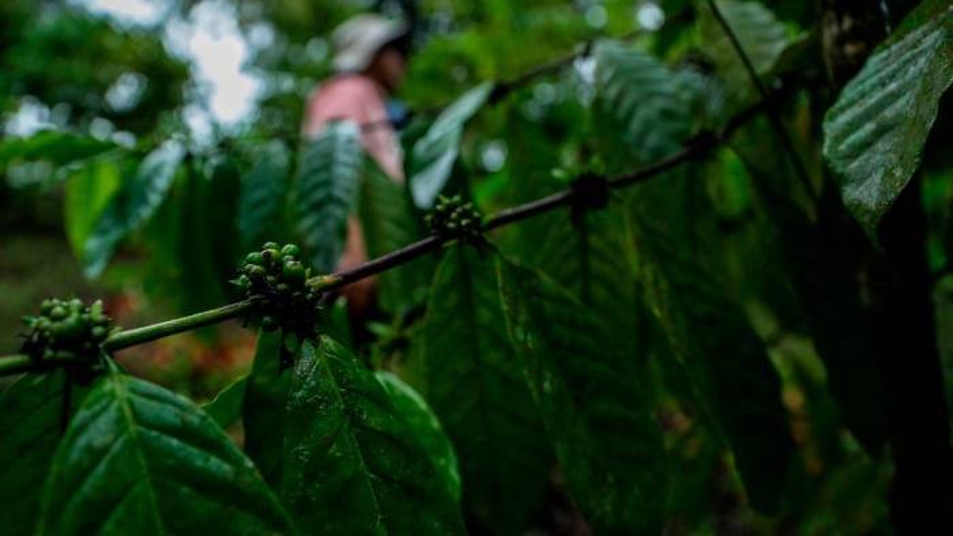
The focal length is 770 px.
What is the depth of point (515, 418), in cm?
87.0
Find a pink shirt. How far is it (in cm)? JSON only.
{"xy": [360, 112], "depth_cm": 227.3}
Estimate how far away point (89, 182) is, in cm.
116.8
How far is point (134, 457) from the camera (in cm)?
68.1
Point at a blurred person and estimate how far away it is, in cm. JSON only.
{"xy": [365, 108], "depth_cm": 232.2}
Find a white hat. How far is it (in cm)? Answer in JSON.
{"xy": [362, 40], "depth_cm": 266.7}
